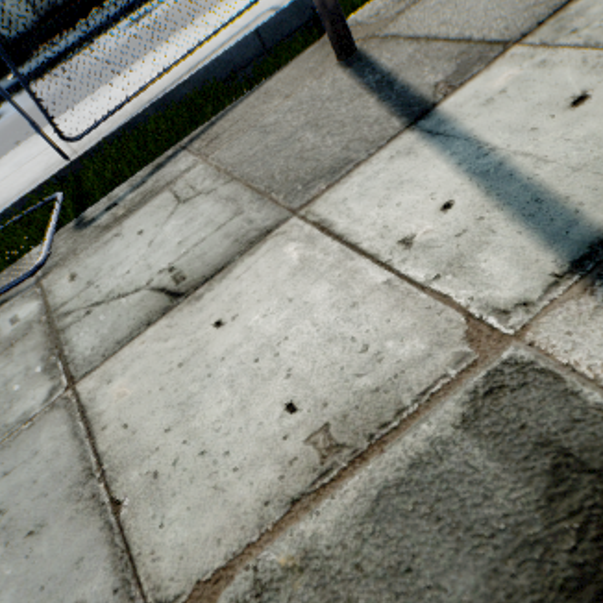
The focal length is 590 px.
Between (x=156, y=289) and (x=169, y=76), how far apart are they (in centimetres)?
560

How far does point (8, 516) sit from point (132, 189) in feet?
12.3

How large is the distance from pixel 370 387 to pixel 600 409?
965 mm

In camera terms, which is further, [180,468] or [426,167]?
[426,167]

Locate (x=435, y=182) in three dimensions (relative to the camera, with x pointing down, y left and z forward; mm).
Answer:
(-697, -816, 3659)

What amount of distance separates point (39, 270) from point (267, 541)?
434 centimetres

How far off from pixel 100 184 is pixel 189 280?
3338mm

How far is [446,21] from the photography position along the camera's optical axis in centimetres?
549

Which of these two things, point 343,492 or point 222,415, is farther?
point 222,415

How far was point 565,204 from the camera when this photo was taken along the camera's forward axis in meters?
2.96

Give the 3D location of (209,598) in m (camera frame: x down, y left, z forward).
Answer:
(1.17, 0.36, 2.20)

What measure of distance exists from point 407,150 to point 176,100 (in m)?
5.24

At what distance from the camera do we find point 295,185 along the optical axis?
14.8 feet

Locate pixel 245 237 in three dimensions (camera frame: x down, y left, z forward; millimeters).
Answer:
(-425, 389, 4289)

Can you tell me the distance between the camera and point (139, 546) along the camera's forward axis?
8.46 feet

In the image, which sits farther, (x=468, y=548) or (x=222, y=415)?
(x=222, y=415)

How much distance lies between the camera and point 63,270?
546 centimetres

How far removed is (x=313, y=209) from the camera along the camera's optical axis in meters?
4.12

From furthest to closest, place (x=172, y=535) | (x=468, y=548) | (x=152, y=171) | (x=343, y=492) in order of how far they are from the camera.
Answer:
(x=152, y=171)
(x=172, y=535)
(x=343, y=492)
(x=468, y=548)

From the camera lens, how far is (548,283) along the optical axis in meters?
2.61

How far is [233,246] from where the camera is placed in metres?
4.27

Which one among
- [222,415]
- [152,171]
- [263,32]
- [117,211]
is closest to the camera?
[222,415]

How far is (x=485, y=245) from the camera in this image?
301cm
